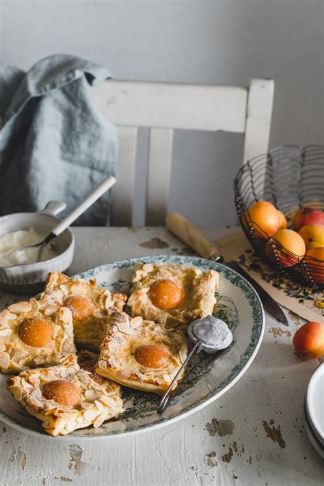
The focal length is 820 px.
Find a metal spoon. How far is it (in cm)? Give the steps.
Location: (204, 341)
Endpoints: (156, 411), (220, 319)
Apparent span = sqrt((220 - 156)^2 + (411 - 319)^2) = 112 px
Physical span: about 12.6 cm
Depth = focal length * physical span / apparent span = 820 * 12.6 / 112 = 92.2 cm
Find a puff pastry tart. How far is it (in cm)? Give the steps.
Location: (64, 397)
Endpoints: (7, 385), (122, 409)
Apparent span = sqrt((122 - 7)^2 + (409 - 385)^2) = 117 px
Physical span: about 12.0 cm
Depth = focal length * physical span / apparent span = 820 * 12.0 / 117 = 84.1 cm
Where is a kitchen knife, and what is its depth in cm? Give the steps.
Location: (216, 256)
Endpoints: (167, 215), (287, 320)
Apparent span = sqrt((287 - 167)^2 + (320 - 215)^2) = 159 px
Physical span: about 22.3 cm
Depth = focal length * physical span / apparent span = 820 * 22.3 / 159 = 115.0 cm
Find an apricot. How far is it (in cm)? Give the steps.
Location: (264, 219)
Endpoints: (255, 203), (273, 234)
Apparent span = sqrt((273 - 255)^2 + (234 - 203)^2) = 36 px
Physical span: about 4.9 cm
Depth = focal length * physical span / apparent span = 820 * 4.9 / 36 = 111.6 cm
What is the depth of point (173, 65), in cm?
146.4
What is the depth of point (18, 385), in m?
0.835
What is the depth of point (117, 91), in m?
1.232
